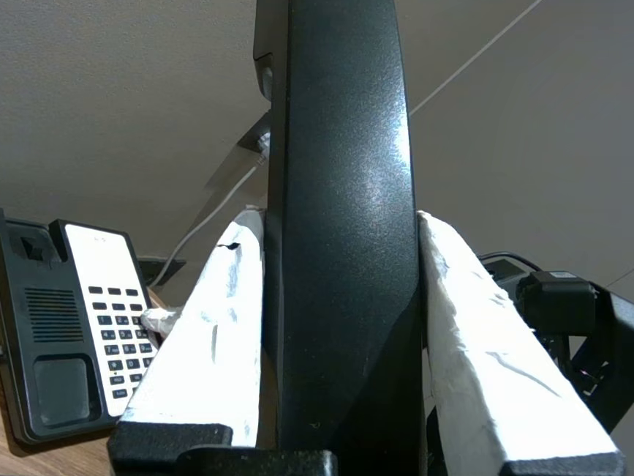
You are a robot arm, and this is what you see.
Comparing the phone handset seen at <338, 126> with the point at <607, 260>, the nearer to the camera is the phone handset seen at <338, 126>.
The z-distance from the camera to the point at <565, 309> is 28.7 centimetres.
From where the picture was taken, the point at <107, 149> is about 58.7 centimetres away.
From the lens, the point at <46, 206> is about 60.3 centimetres away.
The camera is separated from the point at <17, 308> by 38.6 centimetres.
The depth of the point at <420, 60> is 85.6 centimetres.
